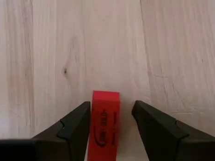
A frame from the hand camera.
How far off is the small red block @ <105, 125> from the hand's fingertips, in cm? 2.5 centimeters
